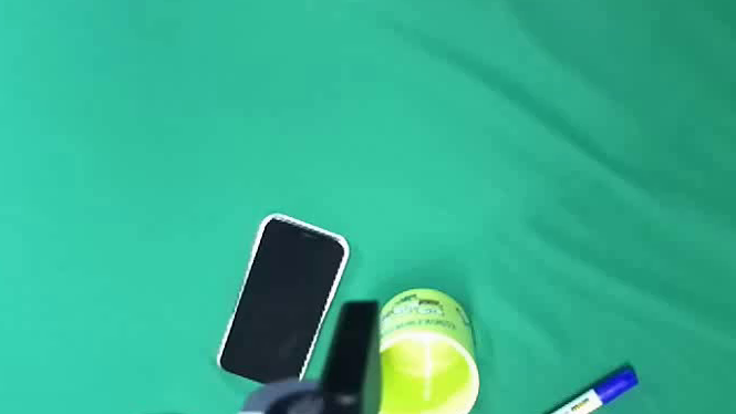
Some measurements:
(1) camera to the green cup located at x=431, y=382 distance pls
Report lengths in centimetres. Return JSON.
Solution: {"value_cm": 64.9}
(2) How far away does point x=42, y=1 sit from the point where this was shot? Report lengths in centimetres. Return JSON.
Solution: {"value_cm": 65.1}
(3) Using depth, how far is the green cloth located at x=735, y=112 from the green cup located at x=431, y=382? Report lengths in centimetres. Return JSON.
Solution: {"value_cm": 32.9}
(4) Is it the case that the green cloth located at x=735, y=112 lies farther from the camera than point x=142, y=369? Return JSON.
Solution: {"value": false}
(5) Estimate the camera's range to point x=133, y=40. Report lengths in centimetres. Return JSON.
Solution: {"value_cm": 65.3}
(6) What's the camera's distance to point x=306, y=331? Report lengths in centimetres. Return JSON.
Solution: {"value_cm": 70.4}
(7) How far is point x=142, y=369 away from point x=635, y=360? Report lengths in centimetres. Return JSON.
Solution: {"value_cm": 43.3}
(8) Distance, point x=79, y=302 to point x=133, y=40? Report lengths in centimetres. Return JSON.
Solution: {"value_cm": 22.8}
